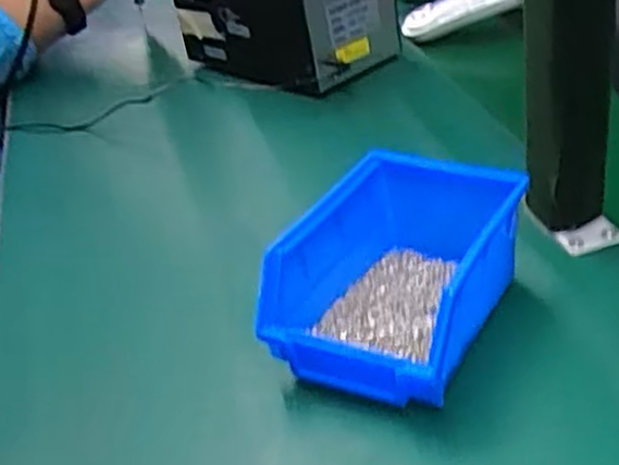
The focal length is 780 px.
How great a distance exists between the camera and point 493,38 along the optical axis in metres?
0.86

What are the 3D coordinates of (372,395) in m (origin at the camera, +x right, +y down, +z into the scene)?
(0.035, 0.084, 0.410)

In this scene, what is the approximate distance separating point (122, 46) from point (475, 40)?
0.42m

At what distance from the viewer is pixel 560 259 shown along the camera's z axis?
492 mm

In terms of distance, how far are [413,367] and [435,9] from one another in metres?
0.57

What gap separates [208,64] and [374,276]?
0.42 m

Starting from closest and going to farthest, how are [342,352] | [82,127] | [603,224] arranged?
[342,352], [603,224], [82,127]

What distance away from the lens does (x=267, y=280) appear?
1.418ft

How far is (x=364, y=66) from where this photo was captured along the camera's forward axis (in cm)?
78.6

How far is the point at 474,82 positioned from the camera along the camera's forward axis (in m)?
0.86

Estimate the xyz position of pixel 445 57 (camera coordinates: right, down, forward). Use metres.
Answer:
(0.151, -0.193, 0.852)

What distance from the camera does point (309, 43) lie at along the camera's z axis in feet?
2.37

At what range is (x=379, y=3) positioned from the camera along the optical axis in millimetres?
785

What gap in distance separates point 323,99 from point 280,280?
1.145 ft

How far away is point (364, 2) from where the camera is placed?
30.26 inches

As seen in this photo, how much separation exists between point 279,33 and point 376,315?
37.7cm

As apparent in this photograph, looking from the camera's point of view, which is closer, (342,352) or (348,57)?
(342,352)

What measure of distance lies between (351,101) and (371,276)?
306mm

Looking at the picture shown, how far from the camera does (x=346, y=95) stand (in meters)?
0.76

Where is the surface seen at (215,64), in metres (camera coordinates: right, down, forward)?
(-0.085, -0.168, 0.836)

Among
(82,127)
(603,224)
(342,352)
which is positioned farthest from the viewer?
(82,127)
